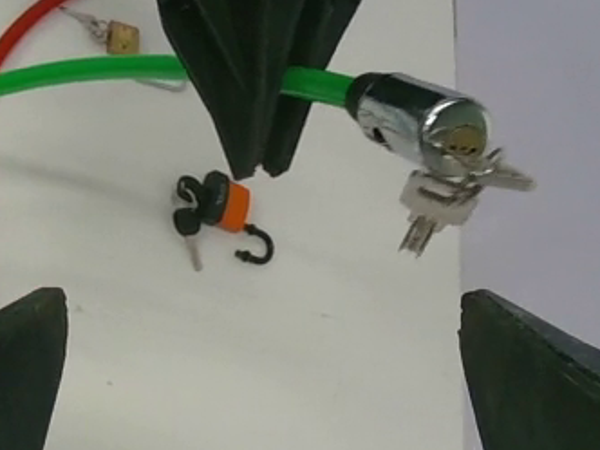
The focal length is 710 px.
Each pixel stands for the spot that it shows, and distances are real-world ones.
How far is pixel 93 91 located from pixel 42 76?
228mm

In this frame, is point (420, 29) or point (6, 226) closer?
point (6, 226)

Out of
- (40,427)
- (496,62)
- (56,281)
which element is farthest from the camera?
(496,62)

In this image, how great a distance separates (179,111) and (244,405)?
0.874 ft

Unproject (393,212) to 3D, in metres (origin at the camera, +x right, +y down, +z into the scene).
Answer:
(0.100, -0.014, 0.776)

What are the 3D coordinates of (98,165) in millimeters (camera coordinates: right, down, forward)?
(-166, -49, 573)

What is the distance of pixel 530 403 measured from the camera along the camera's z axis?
0.368ft

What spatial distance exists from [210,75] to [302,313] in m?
0.406

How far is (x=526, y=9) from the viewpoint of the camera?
845 millimetres

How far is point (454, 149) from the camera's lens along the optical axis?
0.583 ft

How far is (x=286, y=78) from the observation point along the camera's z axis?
0.889 feet

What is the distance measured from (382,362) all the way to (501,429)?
23.30 inches

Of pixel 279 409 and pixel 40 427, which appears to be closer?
pixel 40 427

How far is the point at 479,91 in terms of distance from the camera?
0.873 m

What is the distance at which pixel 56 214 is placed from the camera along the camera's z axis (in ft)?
1.772

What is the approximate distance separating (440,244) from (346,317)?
17.4 centimetres

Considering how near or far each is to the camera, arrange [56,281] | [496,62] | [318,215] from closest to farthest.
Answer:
[56,281] → [318,215] → [496,62]

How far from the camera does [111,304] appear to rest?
0.548 meters

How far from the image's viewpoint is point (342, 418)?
65.8cm

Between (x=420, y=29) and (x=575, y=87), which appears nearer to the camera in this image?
(x=575, y=87)

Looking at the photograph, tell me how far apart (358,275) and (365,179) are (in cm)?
10.9

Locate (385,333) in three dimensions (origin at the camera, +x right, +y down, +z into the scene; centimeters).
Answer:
(8.6, 10.9, 72.2)

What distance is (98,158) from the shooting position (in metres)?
0.575
